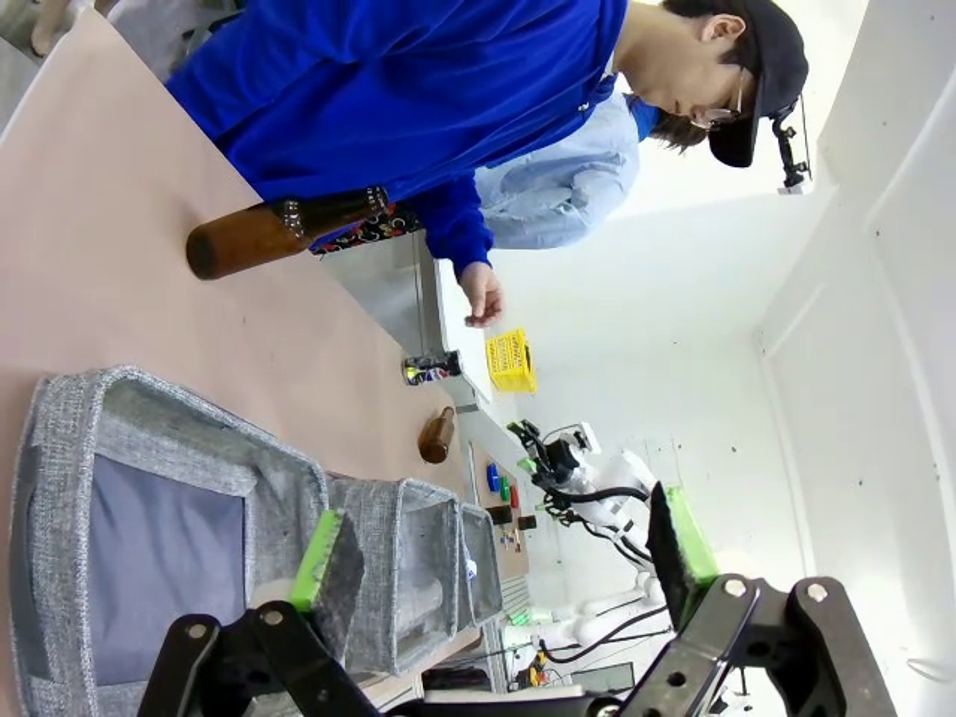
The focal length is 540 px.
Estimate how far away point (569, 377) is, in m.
4.060
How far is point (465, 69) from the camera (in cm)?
53.3
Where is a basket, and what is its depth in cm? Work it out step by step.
Pixel: (510, 351)
Edges: (504, 335), (516, 392)
Size in pixels = √((516 - 504)² + (392 - 335)²) = 58 px
True size ≈ 27.7 cm
Distance = focal length · true size / size in pixels = 540 · 27.7 / 58 = 257.9 cm
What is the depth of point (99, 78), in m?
0.320
